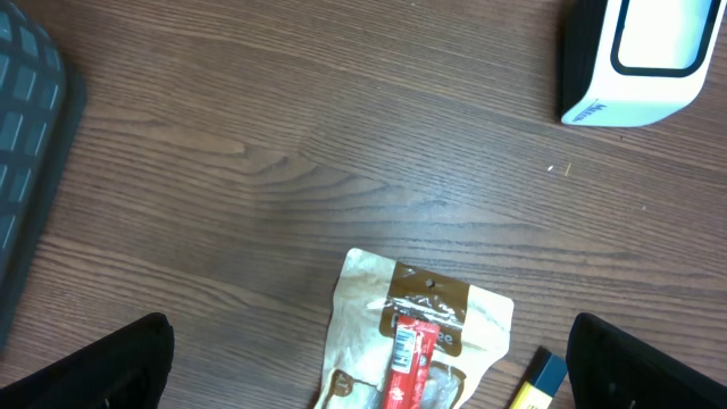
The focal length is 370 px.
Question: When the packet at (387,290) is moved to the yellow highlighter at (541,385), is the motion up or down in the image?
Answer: down

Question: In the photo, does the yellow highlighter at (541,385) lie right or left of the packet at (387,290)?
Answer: right

